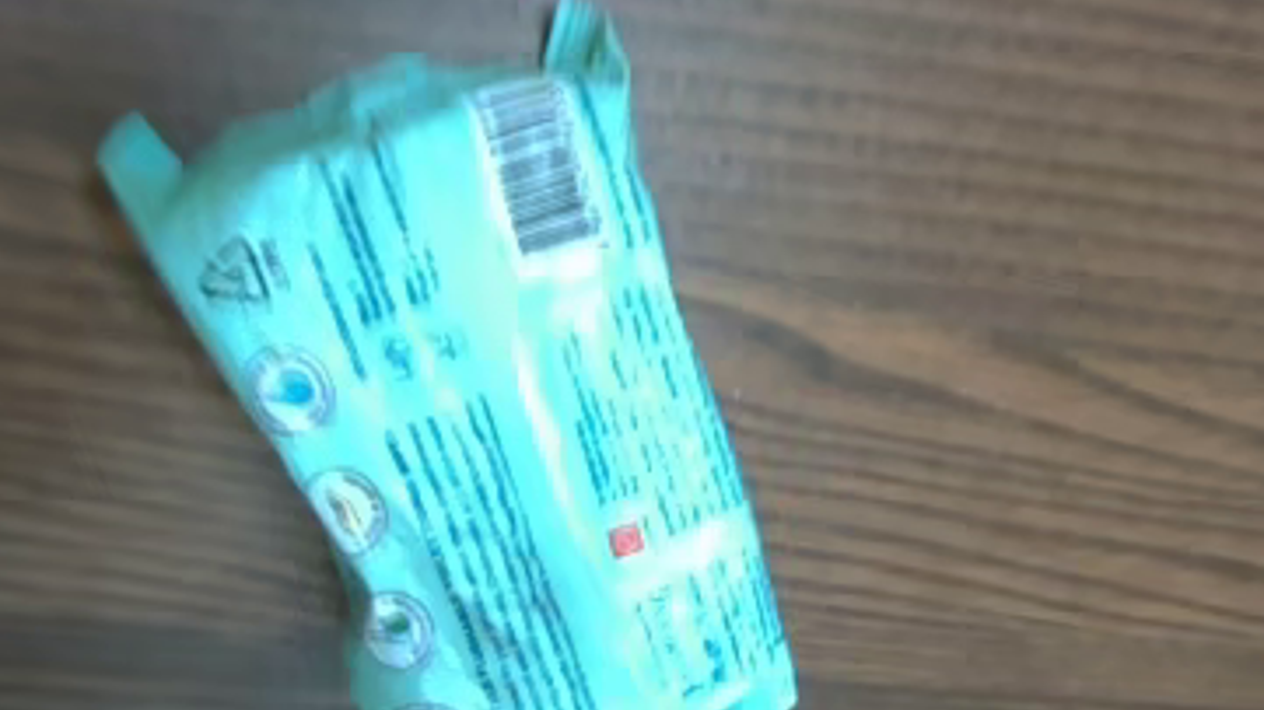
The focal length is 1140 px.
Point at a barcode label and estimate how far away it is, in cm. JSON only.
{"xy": [526, 113], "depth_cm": 17.0}
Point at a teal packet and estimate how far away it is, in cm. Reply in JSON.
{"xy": [400, 243], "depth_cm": 16.5}
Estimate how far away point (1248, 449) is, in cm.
25.3
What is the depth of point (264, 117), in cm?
17.5
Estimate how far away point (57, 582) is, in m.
0.179
